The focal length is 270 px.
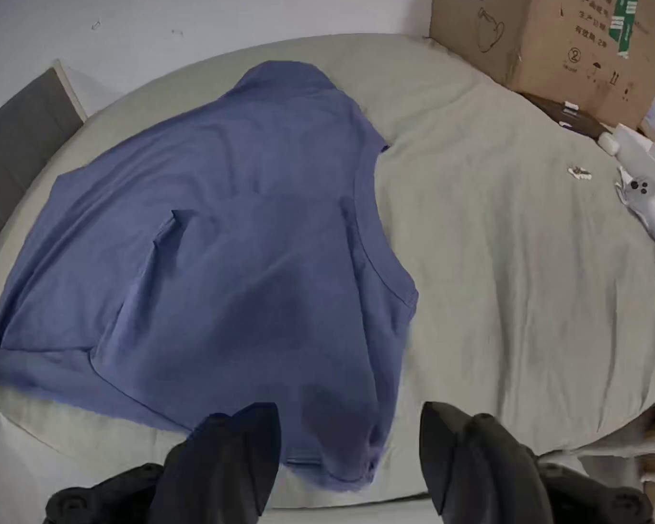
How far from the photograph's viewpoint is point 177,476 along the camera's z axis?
5.1cm

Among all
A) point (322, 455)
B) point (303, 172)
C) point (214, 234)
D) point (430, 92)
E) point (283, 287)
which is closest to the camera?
point (322, 455)

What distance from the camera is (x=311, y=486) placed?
0.380 ft

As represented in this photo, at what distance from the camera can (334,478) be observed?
11.7 cm

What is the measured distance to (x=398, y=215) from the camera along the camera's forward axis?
216 millimetres

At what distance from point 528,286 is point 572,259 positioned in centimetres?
7.1

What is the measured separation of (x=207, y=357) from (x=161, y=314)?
5.9 centimetres

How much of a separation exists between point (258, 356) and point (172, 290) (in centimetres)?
9.6

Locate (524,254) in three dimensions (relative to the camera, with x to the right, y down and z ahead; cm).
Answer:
(15.9, -1.0, 18.4)

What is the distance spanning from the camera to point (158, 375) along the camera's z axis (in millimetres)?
158

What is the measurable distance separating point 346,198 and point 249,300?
0.118m

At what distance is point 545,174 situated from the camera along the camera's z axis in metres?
0.245

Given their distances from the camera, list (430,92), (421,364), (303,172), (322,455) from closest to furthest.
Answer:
(322,455), (421,364), (303,172), (430,92)

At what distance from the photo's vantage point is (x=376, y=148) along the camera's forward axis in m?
0.273

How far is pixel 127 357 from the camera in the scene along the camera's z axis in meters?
0.167

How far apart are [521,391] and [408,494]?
94 mm

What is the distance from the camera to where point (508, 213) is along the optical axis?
210mm

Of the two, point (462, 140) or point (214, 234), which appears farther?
point (462, 140)

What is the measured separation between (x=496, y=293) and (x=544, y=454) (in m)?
0.120

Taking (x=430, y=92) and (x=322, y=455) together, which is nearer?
(x=322, y=455)

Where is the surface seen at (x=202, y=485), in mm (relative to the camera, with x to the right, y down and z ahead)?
(-35, 57, 50)

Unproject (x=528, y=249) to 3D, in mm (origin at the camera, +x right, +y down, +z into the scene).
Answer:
(166, -15, 186)

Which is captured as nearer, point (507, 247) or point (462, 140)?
point (507, 247)
